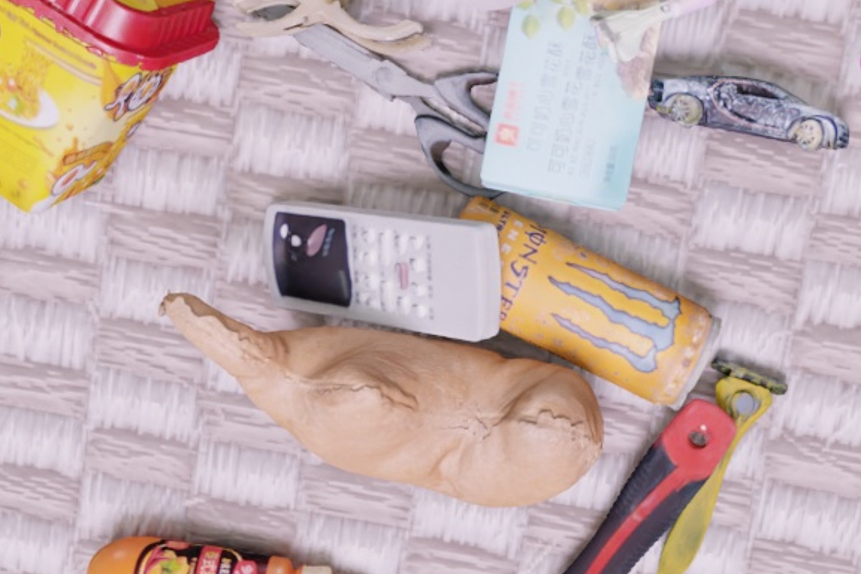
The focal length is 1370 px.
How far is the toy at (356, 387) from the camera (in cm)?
68.6
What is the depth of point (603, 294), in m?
0.685
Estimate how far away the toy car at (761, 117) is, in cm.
69.9
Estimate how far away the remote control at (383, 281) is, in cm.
69.6
